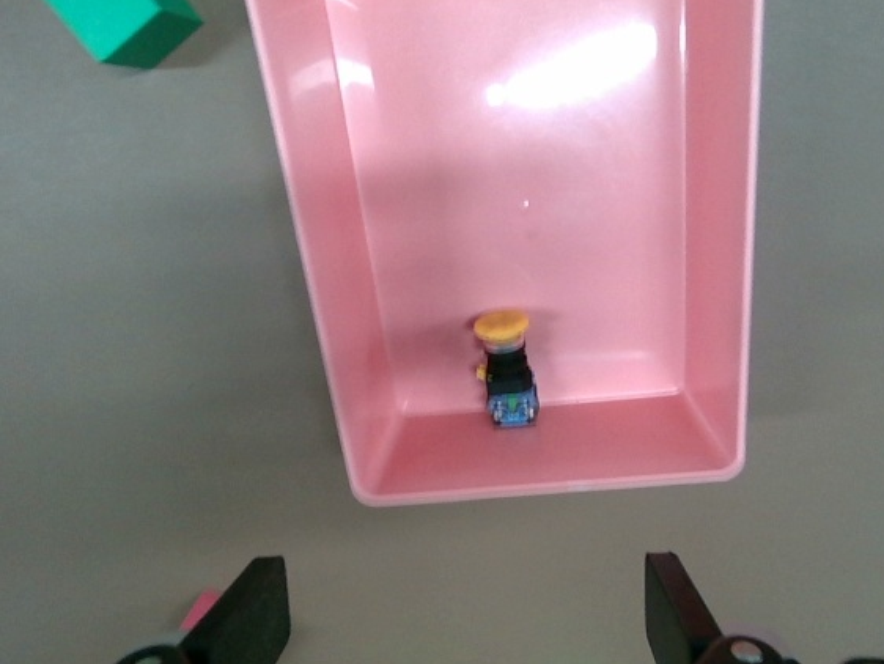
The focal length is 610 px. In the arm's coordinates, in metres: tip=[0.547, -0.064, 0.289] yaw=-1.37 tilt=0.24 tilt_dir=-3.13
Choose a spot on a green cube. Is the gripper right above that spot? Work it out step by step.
Green cube: pixel (118, 10)
Spot straight below the gripper: (505, 286)
Gap right in the image ≈ -0.206 m
Gap up in the image ≈ 0.172 m
Image right, in the arm's axes = (cos(yaw), sin(yaw)) = (cos(-1.37), sin(-1.37)) = (0.199, -0.980)
Image up, in the arm's axes = (-sin(yaw), cos(yaw)) = (0.980, 0.199)
Move = gap right × image right + gap up × image up = -0.206 × (0.199, -0.980) + 0.172 × (0.980, 0.199) = (0.128, 0.236) m
New position = tip + move = (0.547, -0.064) + (0.128, 0.236) = (0.675, 0.172) m
Length of the move = √(0.128² + 0.236²) = 0.268 m
Lined up (within 0.02 m)? 0.268 ≥ 0.02, so no
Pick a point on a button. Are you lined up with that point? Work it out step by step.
Button: pixel (507, 372)
Spot straight below the gripper: (505, 286)
Gap right in the image ≈ 0.001 m
Gap up in the image ≈ -0.053 m
Image right, in the arm's axes = (cos(yaw), sin(yaw)) = (cos(-1.37), sin(-1.37)) = (0.199, -0.980)
Image up, in the arm's axes = (-sin(yaw), cos(yaw)) = (0.980, 0.199)
Move = gap right × image right + gap up × image up = 0.001 × (0.199, -0.980) + (-0.053) × (0.980, 0.199) = (-0.052, -0.012) m
New position = tip + move = (0.547, -0.064) + (-0.052, -0.012) = (0.495, -0.076) m
Length of the move = √((-0.052)² + (-0.012)²) = 0.053 m
Lined up (within 0.02 m)? 0.053 ≥ 0.02, so no
